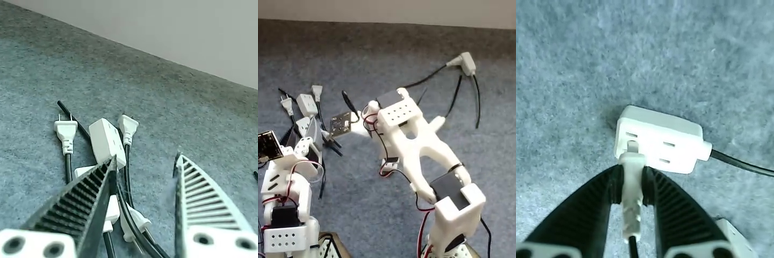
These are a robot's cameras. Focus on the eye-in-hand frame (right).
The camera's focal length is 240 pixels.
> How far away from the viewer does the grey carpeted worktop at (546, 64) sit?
144 millimetres
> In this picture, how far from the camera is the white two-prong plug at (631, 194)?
120 millimetres
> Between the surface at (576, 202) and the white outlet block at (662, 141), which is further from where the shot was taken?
the white outlet block at (662, 141)
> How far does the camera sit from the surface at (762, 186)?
168 millimetres
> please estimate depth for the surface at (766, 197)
172 millimetres
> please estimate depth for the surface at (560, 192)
185 millimetres
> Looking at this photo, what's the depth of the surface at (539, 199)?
190 millimetres
